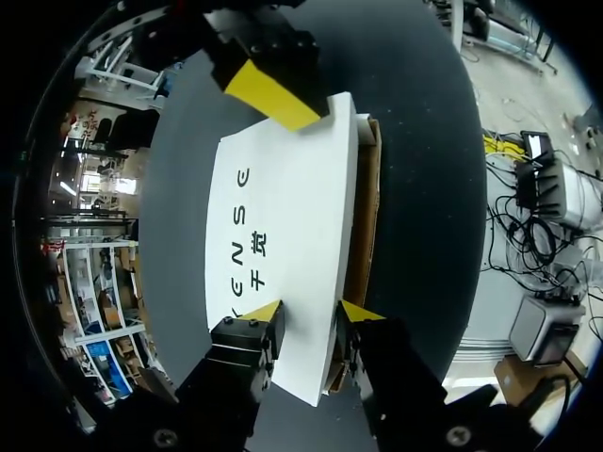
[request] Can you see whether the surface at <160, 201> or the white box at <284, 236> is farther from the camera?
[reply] The surface at <160, 201>.
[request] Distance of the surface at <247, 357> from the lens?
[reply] 6.4 centimetres.
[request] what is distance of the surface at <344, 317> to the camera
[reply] 9.2 centimetres.
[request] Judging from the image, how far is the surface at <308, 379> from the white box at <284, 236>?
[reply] 10.1 centimetres.
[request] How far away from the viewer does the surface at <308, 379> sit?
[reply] 11.0 centimetres.
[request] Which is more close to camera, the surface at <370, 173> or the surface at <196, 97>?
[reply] The surface at <370, 173>.
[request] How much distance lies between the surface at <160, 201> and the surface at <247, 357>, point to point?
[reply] 41.8 centimetres.
